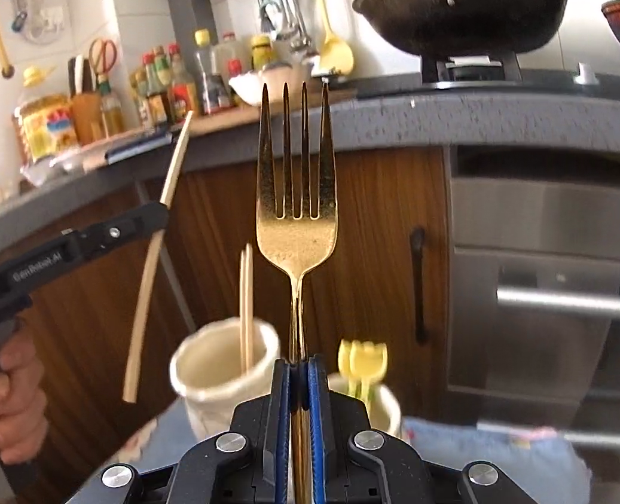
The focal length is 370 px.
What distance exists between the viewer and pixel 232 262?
1.798 feet

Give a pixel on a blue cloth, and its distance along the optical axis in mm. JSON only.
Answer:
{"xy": [510, 458], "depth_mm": 257}

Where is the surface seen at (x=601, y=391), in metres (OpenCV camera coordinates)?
(0.385, 0.172, 0.343)

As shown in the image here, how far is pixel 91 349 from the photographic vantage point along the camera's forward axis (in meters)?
0.49

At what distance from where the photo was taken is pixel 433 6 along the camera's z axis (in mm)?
385

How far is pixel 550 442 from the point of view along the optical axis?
26.5 centimetres

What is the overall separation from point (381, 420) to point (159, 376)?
51.9cm

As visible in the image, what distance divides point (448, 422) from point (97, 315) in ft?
1.87

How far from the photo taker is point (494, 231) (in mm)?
347

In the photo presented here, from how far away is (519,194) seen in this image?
0.32 meters

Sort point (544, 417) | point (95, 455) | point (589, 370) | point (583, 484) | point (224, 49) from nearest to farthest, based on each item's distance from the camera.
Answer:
point (583, 484) → point (589, 370) → point (544, 417) → point (95, 455) → point (224, 49)

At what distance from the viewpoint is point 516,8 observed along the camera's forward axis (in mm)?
352

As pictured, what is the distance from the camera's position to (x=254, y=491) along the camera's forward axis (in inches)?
2.56

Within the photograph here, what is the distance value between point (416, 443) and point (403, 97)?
12.51 inches

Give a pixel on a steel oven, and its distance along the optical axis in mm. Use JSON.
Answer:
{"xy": [600, 303], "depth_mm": 275}

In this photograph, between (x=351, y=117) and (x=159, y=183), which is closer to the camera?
(x=351, y=117)

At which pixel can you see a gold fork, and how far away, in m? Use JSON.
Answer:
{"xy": [296, 219], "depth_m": 0.137}

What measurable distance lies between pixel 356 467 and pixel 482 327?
383 millimetres

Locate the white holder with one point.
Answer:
(220,381)

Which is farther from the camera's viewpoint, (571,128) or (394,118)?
(394,118)

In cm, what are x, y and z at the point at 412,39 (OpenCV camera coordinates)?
(15.3, -32.0, 47.2)
